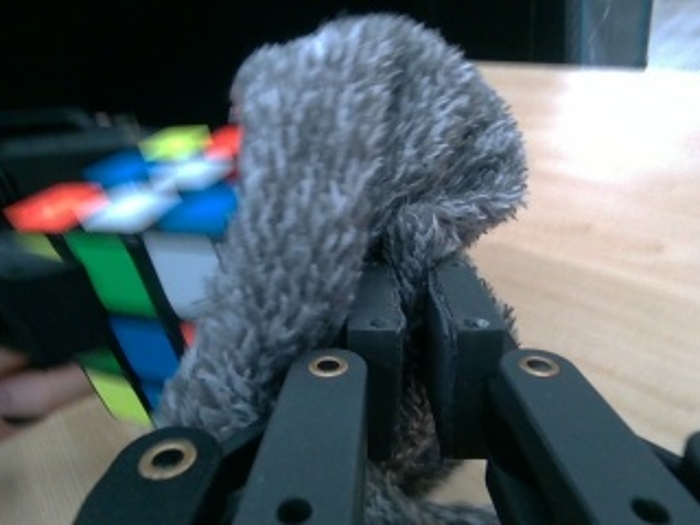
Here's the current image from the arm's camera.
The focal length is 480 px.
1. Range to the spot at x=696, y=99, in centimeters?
about 37.5 cm
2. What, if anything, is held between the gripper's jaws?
The gripper is holding a fuzzy grey item that looks like soft, fluffy fabric.
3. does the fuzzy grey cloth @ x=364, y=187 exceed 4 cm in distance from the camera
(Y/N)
Y
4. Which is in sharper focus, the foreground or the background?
The foreground
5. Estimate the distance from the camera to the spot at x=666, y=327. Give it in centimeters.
about 22.2 cm
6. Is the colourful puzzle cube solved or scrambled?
The puzzle cube is scrambled, with mixed colours on its faces.
